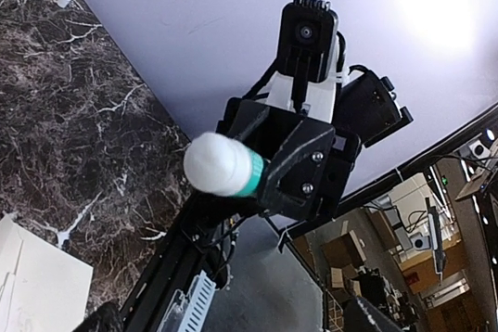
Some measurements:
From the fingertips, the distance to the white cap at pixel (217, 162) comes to 5.5 centimetres.
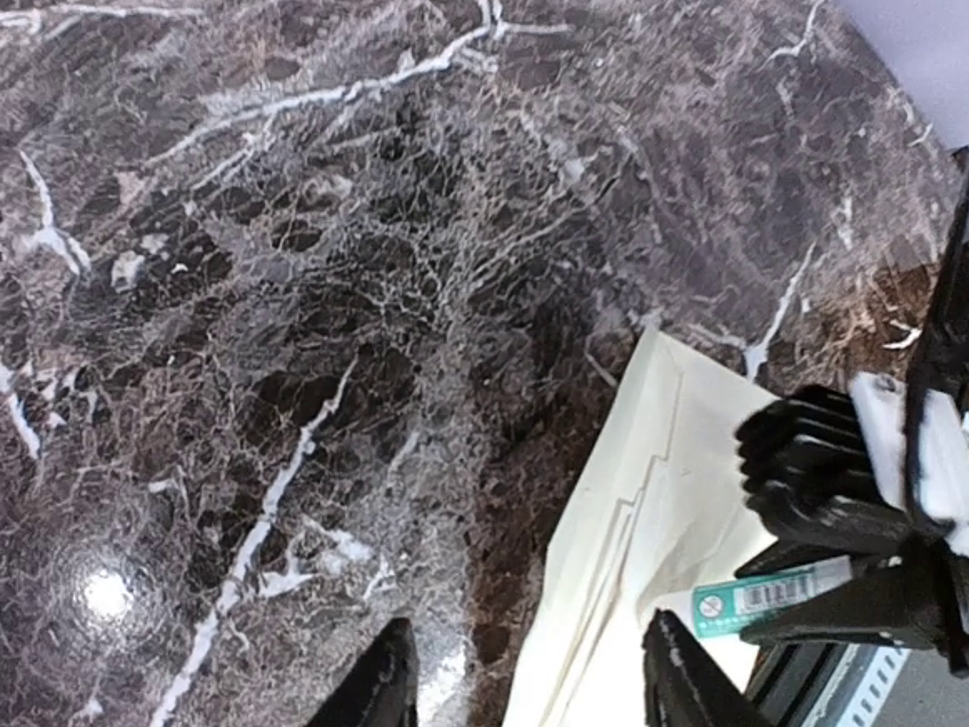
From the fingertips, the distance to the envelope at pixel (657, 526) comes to 15.5 centimetres.
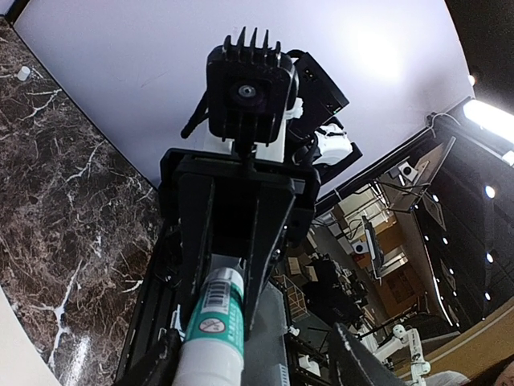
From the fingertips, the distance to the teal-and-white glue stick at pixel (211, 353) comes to 2.2 centimetres.
